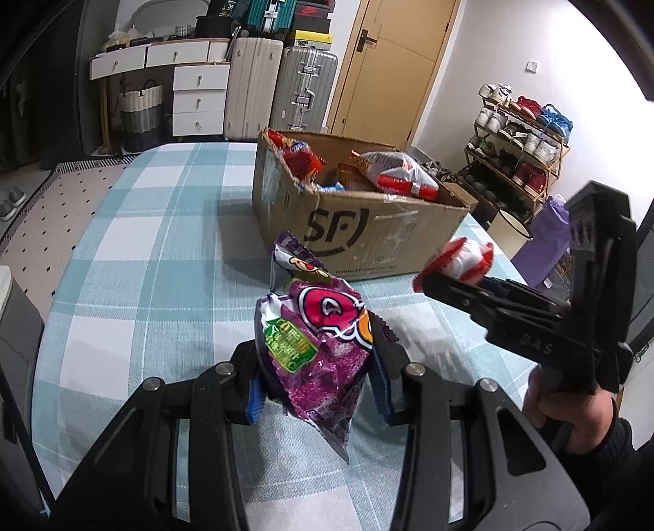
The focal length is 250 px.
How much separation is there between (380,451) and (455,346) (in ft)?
0.559

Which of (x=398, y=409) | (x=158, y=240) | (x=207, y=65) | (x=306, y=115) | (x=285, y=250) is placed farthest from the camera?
(x=306, y=115)

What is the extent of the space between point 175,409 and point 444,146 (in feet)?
9.351

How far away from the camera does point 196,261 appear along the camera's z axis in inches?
10.61

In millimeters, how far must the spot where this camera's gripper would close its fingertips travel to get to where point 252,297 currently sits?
148

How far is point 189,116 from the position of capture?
1.432m

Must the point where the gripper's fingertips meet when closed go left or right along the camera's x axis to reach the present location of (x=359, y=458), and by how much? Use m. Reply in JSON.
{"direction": "right", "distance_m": 0.032}

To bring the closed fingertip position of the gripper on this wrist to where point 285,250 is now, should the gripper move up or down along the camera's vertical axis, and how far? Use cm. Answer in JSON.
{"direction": "up", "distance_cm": 4.0}

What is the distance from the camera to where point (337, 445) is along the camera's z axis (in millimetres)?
93

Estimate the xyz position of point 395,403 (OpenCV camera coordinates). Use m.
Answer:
(0.023, 0.044, 0.069)

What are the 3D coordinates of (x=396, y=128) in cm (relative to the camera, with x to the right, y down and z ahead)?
(81.9, -149.2, 242.6)

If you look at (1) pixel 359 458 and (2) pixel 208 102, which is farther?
(2) pixel 208 102

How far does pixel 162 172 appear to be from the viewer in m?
0.387

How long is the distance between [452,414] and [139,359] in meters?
0.233

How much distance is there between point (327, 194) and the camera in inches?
7.94

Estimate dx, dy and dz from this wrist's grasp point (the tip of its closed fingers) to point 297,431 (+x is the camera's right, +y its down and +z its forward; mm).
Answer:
(-20, 101, 42)

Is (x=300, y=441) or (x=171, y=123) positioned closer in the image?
(x=300, y=441)

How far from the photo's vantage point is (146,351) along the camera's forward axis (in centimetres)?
17.9

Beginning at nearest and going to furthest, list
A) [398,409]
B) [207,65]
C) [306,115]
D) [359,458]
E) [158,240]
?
[398,409] < [359,458] < [158,240] < [207,65] < [306,115]

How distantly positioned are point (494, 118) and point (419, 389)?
89.67 inches

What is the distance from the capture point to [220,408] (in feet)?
0.198

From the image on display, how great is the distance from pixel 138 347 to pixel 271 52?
1890 mm

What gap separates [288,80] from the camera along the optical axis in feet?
4.760

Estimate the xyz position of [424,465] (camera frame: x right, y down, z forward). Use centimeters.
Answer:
(2.4, 4.8, 4.2)

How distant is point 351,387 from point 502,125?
90.00 inches

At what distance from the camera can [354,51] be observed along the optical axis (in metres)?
1.686
